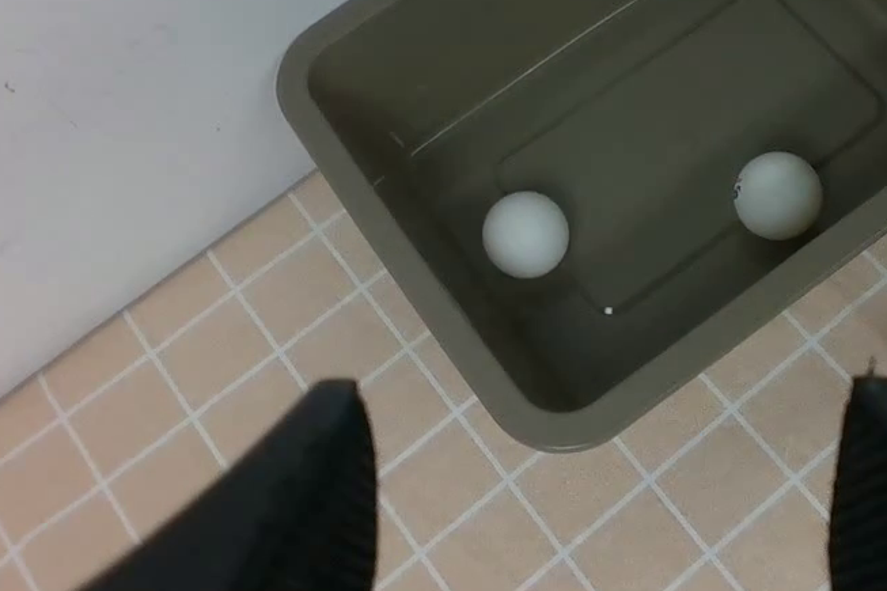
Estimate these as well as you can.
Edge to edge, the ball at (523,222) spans 39 millimetres.
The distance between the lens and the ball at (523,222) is 546 millimetres.
